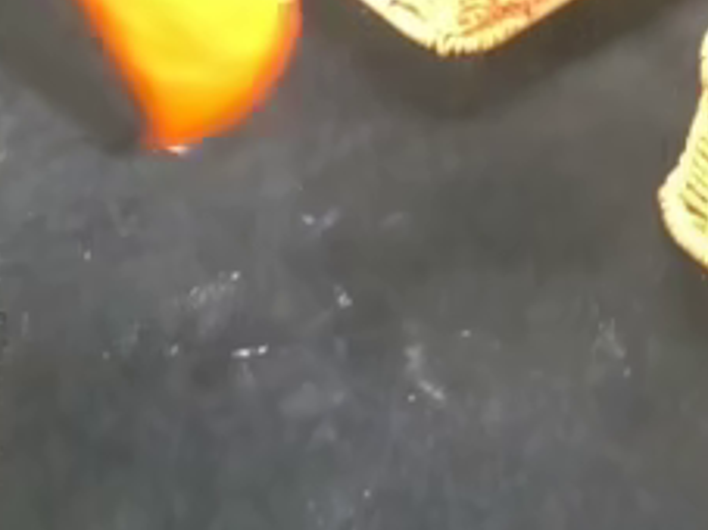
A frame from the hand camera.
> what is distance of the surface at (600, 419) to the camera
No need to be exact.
309 mm.
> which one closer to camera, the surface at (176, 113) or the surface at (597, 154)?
The surface at (176, 113).
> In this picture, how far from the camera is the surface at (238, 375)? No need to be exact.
327 mm.
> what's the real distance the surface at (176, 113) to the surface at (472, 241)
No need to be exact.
137 mm.
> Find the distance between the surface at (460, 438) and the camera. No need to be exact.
308 mm.
